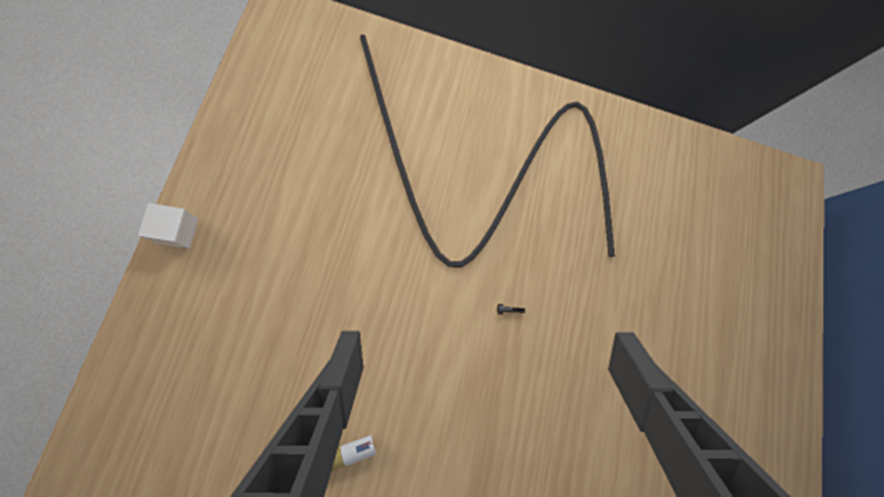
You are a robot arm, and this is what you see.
Q1. Before grasping the cube, does the gripper need to go left?
[A] No
[B] Yes
A1. B

Q2. how far point <493, 68> from gripper fingers
[A] 108 cm
[B] 21 cm
[C] 36 cm
[D] 63 cm
A2. C

Q3. Would the gripper still be short of the battery after advancing 6.8 cm in the direction it points?
[A] Yes
[B] No
A3. A

Q4. What move in the plane at right angles to the fingers makes the tool tip face the battery head-on?
[A] 8 cm left, 19 cm up
[B] 8 cm right, 19 cm up
[C] 8 cm right, 19 cm down
[D] 8 cm left, 19 cm down
A4. D

Q5. In the wrist camera image, what side-to-side and up-down translation aligns the tool tip with point <166, 377>?
[A] 22 cm right, 14 cm down
[B] 22 cm left, 14 cm up
[C] 22 cm left, 14 cm down
[D] 22 cm right, 14 cm up
A5. C

Q6. How far forward of the tool tip is point <471, 468>, along the tool axis?
[A] 13 cm
[B] 22 cm
A6. A

Q7. Measure how far point <471, 468> sits above or below the gripper's centerline in the wrist view.
[A] 22 cm down
[B] 22 cm up
A7. A

